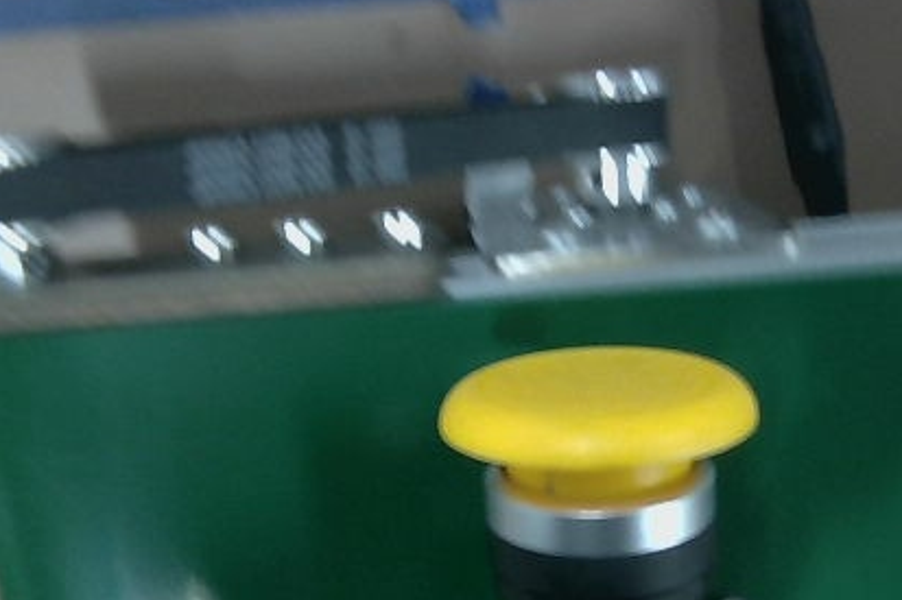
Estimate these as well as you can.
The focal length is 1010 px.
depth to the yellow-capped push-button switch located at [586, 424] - 5.0 inches
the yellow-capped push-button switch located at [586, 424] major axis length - 1.6 inches
